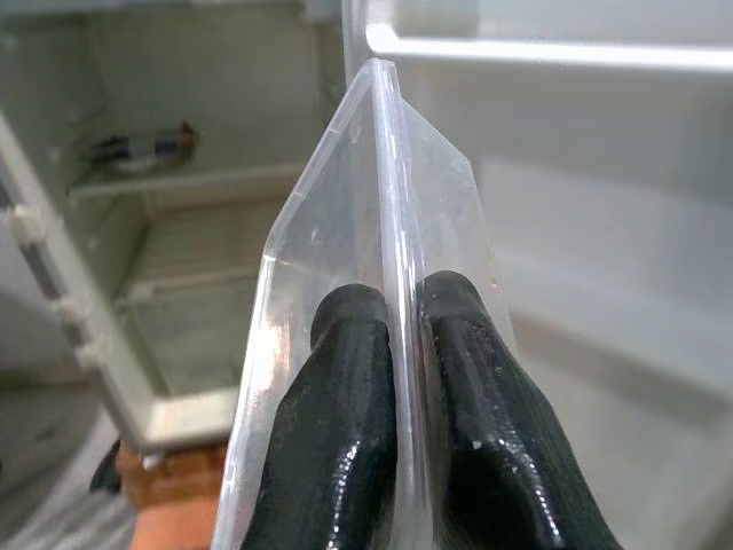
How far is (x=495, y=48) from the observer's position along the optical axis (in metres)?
0.305

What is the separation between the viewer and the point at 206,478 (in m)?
0.813

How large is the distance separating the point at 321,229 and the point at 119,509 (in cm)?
96.4

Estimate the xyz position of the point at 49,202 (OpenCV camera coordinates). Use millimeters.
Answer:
(-372, -78, 553)

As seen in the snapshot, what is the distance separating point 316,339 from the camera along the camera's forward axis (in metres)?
0.082

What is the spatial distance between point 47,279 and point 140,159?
186 mm

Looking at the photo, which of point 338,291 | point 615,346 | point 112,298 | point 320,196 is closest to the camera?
point 338,291

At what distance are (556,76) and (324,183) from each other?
0.207m

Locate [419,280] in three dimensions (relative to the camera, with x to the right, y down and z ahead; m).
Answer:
(0.011, 0.002, 0.093)

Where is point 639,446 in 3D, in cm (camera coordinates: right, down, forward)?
(22.0, 14.2, 37.1)

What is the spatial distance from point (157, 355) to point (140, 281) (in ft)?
0.465

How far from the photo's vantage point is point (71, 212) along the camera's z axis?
0.596m

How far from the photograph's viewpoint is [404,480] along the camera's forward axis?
0.067 meters

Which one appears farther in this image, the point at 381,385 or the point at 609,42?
the point at 609,42

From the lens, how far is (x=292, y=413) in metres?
0.063

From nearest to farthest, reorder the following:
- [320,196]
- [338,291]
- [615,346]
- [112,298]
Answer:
[338,291]
[320,196]
[615,346]
[112,298]

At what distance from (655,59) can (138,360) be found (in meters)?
0.754

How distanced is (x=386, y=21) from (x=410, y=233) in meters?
0.294

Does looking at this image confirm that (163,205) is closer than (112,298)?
No

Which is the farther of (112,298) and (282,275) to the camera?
(112,298)

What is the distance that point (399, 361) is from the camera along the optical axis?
77mm

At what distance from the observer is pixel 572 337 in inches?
14.46

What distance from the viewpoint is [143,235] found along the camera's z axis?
0.810 meters
